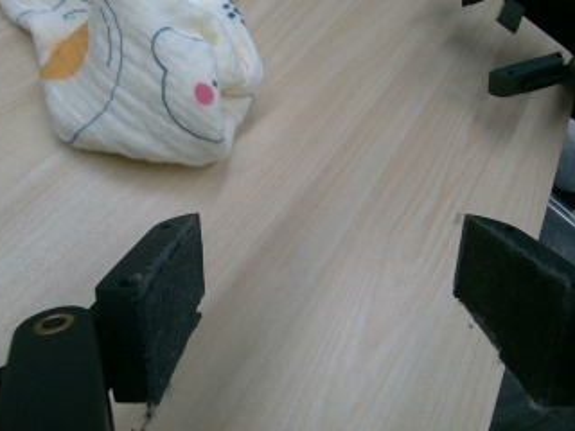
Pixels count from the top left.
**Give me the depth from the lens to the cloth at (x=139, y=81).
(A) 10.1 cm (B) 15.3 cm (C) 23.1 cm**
B

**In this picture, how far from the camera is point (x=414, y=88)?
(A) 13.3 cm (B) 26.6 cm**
B

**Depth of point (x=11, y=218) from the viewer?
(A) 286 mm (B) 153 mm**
B

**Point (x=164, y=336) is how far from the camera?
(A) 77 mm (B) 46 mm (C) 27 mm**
A

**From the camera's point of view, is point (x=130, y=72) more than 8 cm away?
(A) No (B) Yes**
B

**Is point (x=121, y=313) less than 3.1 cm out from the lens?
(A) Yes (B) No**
B

